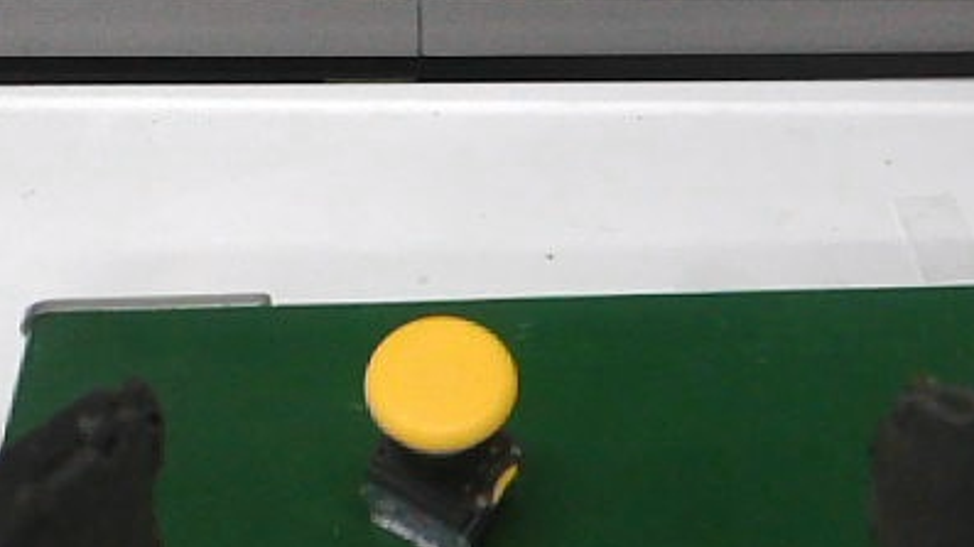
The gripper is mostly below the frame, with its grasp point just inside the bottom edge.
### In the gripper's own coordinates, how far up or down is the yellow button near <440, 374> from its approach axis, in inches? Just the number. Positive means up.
-3.2

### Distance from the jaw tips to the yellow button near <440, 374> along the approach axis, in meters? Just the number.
0.181

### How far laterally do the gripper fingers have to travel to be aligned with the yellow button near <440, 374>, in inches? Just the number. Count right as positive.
-0.8

